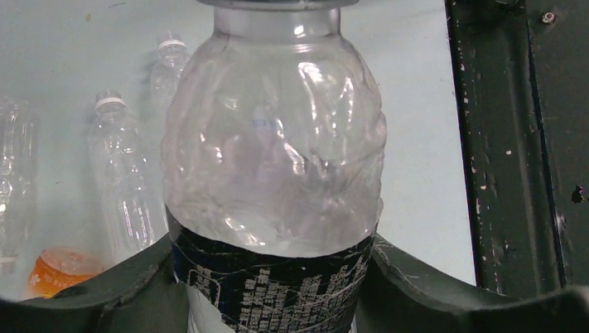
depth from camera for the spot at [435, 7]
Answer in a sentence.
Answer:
The depth is 36.8 cm.
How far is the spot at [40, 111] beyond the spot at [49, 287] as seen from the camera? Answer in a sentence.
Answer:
The spot at [40, 111] sits 11.8 cm further back.
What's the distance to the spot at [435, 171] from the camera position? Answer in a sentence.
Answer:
That's 34.1 cm.
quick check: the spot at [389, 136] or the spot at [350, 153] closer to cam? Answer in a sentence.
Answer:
The spot at [350, 153] is nearer.
